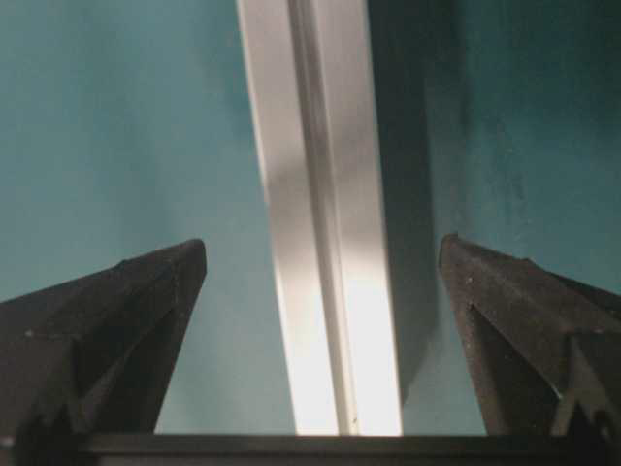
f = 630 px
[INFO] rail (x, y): [320, 194]
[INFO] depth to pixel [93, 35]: 19.1 cm
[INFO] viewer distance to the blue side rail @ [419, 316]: No blue side rail in this image
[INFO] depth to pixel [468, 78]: 19.0 cm
